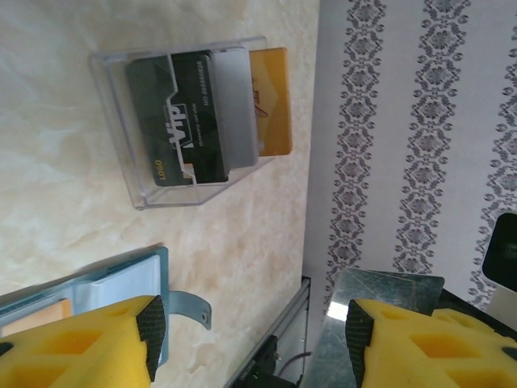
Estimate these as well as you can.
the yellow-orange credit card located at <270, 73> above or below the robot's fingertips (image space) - above
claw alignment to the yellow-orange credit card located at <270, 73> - 1 centimeter to the right / 5 centimeters up
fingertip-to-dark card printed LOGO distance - 16 centimeters
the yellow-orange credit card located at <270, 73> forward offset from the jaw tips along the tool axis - 20 centimeters
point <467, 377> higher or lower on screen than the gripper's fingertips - lower
